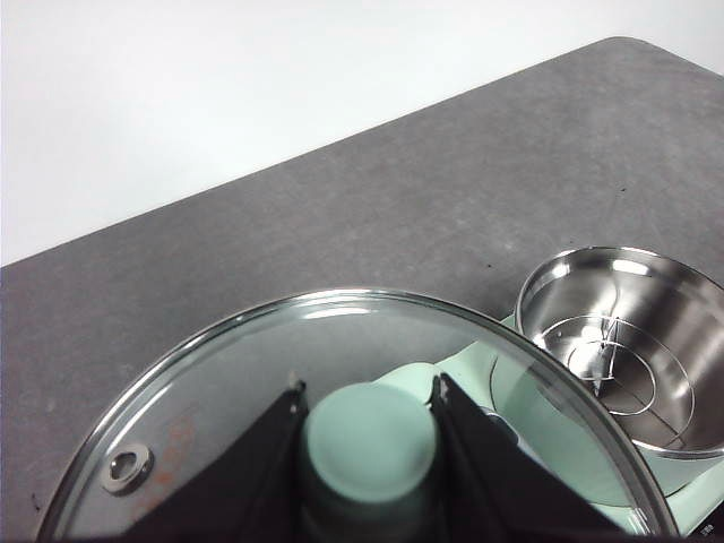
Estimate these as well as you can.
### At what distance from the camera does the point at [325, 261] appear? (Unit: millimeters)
Roughly 559 mm.

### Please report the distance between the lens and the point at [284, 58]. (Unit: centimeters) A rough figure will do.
Roughly 59 cm.

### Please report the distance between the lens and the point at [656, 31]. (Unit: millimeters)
Roughly 953 mm.

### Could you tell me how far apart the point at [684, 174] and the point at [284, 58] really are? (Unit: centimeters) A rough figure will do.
Roughly 52 cm.

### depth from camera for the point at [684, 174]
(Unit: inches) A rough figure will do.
Roughly 26 in.

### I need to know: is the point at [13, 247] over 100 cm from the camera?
Nope.

